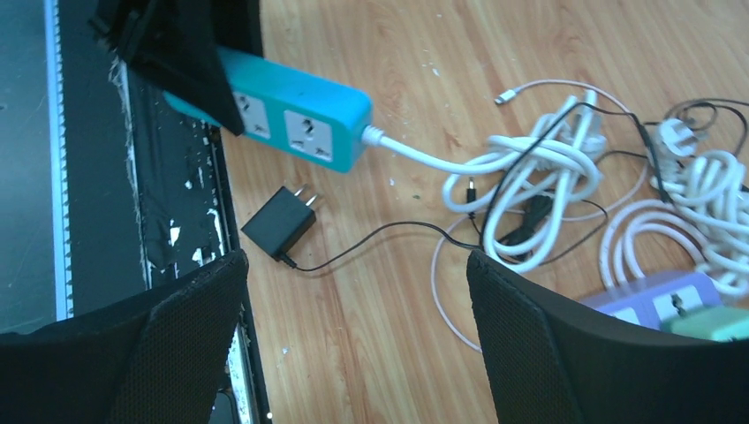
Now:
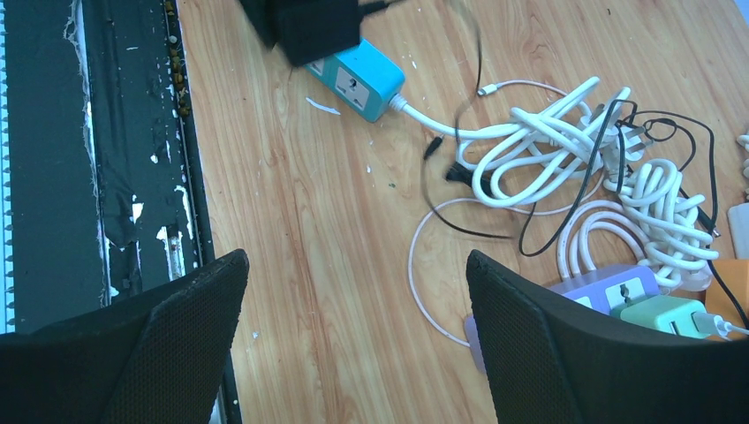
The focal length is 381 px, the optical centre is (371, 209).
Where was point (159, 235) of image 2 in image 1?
[194, 256]
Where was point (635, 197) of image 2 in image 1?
[688, 195]
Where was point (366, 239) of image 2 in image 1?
[392, 253]
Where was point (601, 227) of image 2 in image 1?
[650, 229]
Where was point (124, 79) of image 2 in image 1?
[161, 113]
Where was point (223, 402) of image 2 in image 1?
[258, 416]
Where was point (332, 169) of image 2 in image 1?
[355, 184]
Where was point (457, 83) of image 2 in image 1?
[481, 87]
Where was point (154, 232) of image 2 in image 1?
[190, 254]
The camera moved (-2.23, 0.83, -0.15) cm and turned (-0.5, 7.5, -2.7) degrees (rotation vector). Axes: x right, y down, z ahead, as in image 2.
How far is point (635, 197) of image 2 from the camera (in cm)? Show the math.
In image 1: (688, 195)
Lens distortion: small
With the camera's turn undone = (688, 195) rotated by (0.5, -7.5, 2.7) degrees = (612, 206)
Parallax in x = 612 − 635 = -23 px
Pixels from centre = 612 − 371 = 241 px
Depth = (focal length × move right − pixels from centre × move ahead) ÷ parallax = (381 × (-2.23) − 241 × (-0.15)) ÷ (-23) = (-849.63 − (-36.15)) ÷ (-23) = -813.48 ÷ (-23) = 35.4 cm
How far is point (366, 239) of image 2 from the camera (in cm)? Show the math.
In image 1: (392, 253)
Lens distortion: small
With the camera's turn undone = (392, 253) rotated by (0.5, -7.5, 2.7) degrees = (340, 249)
Parallax in x = 340 − 366 = -26 px
Pixels from centre = 340 − 371 = -31 px
Depth = (focal length × move right − pixels from centre × move ahead) ÷ parallax = (381 × (-2.23) − (-31) × (-0.15)) ÷ (-26) = (-849.63 − 4.65) ÷ (-26) = -854.28 ÷ (-26) = 32.9 cm
